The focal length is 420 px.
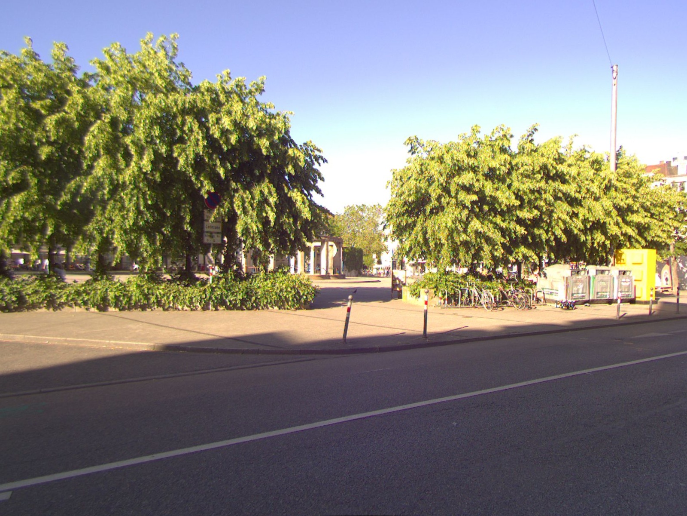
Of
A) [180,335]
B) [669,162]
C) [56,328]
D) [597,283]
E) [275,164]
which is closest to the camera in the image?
[180,335]

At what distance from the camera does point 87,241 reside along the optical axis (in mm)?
12347

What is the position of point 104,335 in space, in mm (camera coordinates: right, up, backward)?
(-4814, -1506, -8849)

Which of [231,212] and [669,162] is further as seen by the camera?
[669,162]

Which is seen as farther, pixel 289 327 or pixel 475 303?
pixel 475 303

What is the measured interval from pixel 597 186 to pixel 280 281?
15042 mm

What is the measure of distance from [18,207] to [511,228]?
53.1ft

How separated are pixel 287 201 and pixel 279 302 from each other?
330cm

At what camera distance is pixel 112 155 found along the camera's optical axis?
1197 centimetres

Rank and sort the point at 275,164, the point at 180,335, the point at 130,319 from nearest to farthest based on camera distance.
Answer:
the point at 180,335, the point at 130,319, the point at 275,164

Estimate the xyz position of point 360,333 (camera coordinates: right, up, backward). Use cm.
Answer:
(41, -168, -970)

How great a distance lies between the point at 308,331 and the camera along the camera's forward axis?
9.70 m

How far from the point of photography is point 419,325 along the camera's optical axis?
35.3 feet

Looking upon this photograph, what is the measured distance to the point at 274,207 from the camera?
45.7 ft

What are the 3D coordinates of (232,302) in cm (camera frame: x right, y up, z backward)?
(-360, -140, -1402)

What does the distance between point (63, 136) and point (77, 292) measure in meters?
4.25

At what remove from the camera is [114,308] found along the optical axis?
13062 millimetres

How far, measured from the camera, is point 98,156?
1153 cm

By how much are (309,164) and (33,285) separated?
8.98 m

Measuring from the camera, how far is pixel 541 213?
55.8 ft

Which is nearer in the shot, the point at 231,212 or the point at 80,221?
the point at 80,221

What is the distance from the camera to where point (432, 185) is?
15.8 m

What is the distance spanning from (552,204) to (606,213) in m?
3.15
